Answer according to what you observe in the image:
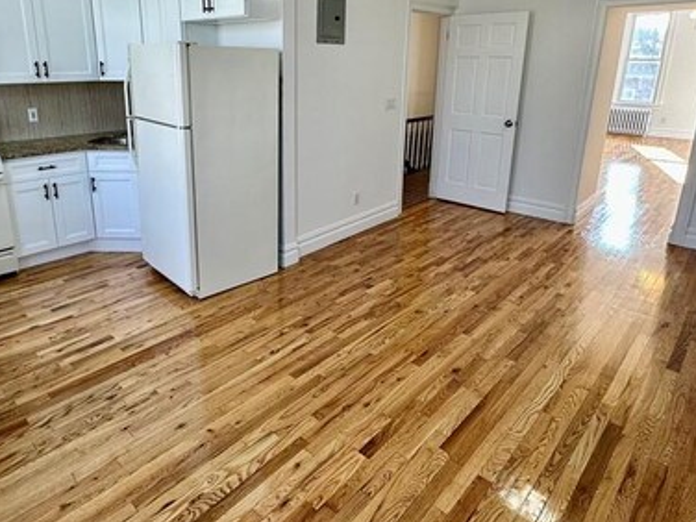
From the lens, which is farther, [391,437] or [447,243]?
[447,243]

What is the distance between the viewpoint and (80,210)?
359 cm

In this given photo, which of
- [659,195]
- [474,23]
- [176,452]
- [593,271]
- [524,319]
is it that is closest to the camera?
[176,452]

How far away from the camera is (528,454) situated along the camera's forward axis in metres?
2.20

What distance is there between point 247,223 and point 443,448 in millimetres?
1909

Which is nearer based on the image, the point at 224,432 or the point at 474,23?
the point at 224,432

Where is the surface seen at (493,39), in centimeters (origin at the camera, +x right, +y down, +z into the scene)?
(145, -226, 462)

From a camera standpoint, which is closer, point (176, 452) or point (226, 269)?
point (176, 452)

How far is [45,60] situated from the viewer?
3289 mm

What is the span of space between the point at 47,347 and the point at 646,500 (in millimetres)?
2894

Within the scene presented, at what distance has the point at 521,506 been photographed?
1967 millimetres

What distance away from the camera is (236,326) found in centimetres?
293

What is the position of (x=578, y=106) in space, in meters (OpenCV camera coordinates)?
(2.15, -1.50, 4.49)

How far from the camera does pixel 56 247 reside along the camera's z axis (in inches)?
139

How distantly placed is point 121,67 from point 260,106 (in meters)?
1.55

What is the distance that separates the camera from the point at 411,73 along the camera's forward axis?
21.4 feet

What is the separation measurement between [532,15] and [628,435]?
3.79 m

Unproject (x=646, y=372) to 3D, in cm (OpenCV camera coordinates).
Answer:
(153, 54, 275)

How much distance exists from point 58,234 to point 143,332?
1.41 metres

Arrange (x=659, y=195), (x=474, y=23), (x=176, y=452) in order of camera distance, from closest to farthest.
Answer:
1. (x=176, y=452)
2. (x=474, y=23)
3. (x=659, y=195)

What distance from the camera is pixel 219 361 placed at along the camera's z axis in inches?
103

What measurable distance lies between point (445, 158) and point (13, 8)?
434cm

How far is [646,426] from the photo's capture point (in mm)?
2383
